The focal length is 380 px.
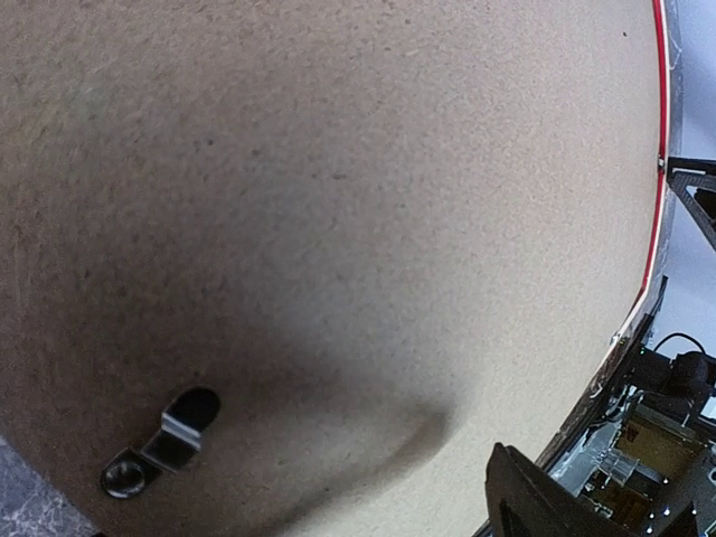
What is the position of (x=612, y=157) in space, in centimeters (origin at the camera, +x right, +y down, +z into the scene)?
(15.6, -6.6, 18.3)

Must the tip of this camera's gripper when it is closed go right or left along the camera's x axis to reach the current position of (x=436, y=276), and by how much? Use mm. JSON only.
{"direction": "right", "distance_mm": 23}

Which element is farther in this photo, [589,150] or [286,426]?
[589,150]

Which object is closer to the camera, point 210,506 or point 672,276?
point 210,506

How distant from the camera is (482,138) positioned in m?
0.102

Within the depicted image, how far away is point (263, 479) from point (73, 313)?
67mm

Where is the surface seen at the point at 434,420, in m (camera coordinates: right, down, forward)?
(0.033, 0.057, 0.137)

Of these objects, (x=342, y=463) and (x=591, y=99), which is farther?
(x=591, y=99)

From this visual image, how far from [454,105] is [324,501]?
12.7 cm

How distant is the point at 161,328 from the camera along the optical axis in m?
0.064

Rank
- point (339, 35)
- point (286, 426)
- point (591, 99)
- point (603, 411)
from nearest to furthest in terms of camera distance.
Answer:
point (339, 35), point (286, 426), point (591, 99), point (603, 411)

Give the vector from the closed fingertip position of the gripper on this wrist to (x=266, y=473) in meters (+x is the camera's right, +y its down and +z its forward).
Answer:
(-0.024, 0.001, -0.001)

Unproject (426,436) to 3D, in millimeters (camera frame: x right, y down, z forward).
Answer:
(31, 66, 139)

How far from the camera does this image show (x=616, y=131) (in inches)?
7.06

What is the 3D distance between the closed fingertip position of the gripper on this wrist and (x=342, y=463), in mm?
20

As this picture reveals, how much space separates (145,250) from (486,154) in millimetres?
93

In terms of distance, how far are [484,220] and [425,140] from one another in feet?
0.128

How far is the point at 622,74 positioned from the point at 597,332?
8.07 inches

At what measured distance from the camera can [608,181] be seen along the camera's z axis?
0.186 m

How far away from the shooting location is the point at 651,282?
422 mm

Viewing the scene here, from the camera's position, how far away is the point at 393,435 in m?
0.123

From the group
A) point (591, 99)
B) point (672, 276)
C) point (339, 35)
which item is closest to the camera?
point (339, 35)

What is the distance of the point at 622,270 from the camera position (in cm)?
27.0

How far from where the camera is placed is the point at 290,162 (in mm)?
70

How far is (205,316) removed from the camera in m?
0.069

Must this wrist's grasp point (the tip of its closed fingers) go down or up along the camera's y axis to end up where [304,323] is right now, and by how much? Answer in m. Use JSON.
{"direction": "up", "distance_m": 0.042}

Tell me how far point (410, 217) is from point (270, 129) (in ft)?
0.140
